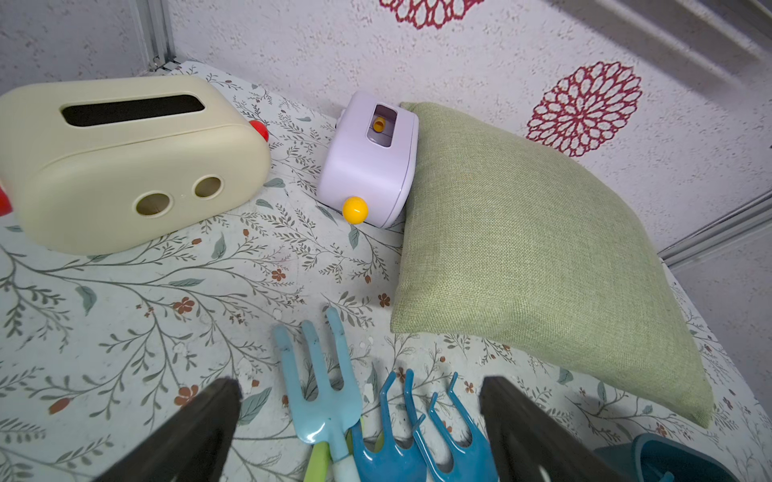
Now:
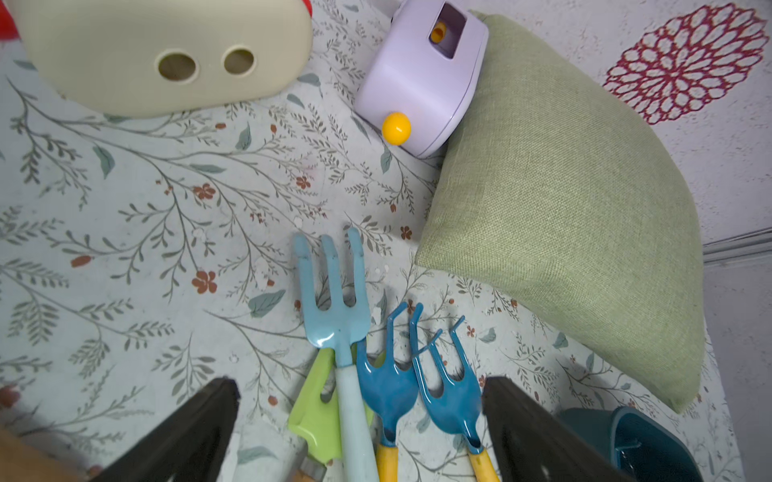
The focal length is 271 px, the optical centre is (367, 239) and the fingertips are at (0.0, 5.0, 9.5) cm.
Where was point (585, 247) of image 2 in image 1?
[542, 280]
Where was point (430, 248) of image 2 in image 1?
[401, 313]
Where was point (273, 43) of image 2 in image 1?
[235, 167]
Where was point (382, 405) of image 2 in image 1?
out of view
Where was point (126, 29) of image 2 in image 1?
[108, 186]
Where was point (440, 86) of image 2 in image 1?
[385, 168]
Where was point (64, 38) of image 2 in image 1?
[54, 206]
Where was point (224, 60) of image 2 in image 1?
[194, 189]
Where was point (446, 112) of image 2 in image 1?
[395, 187]
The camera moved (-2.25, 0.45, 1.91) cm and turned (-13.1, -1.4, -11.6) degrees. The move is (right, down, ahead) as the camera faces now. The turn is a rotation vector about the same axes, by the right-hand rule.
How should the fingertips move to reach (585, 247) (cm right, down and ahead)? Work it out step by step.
In image 1: (542, 280)
Lens distortion: small
Without the rotation = (542, 280) rotated by (13.1, 1.4, 11.6) degrees = (542, 253)
Disparity in x = 542 - 585 = -43 px
Pixels from centre = 542 - 367 = 175 px
Depth = (focal length * move right - pixels from centre * move ahead) / disparity = (271 * (-2.25) - 175 * 1.91) / (-43) = (-609.75 - 334.25) / (-43) = -944 / (-43) = 22.0 cm
Right of the camera ~ 17.9 cm
Down from the camera ~ 0.6 cm
From the fingertips = (right, down, depth) - fingertips = (17.9, 0.6, 22.0) - (0.0, 5.0, 9.5) = (17.9, -4.4, 12.5) cm
Between the fingers? no
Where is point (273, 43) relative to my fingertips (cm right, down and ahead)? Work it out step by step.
In image 1: (235, 167)
Lens distortion: small, but non-square pixels can throw off triangulation
Depth by eye ~ 22.7 cm
Right of the camera ~ -7.9 cm
Down from the camera ~ -15.5 cm
From the fingertips = (right, down, depth) - fingertips = (-7.9, -15.5, 22.7) - (0.0, 5.0, 9.5) = (-7.9, -20.5, 13.2) cm
Between the fingers? no
